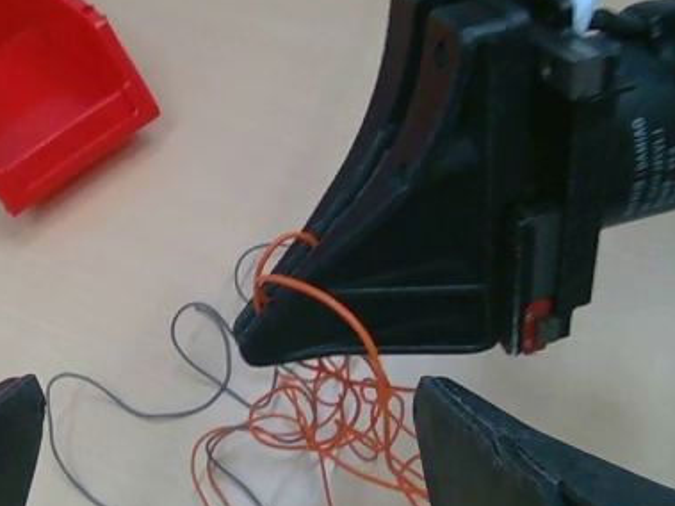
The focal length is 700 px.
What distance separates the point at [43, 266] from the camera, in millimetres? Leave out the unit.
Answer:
430
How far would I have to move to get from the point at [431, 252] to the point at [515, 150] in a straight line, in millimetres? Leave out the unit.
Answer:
37
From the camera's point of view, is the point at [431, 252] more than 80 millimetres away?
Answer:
yes
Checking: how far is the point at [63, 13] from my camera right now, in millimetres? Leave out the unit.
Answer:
457
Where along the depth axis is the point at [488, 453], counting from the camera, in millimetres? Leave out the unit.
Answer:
105
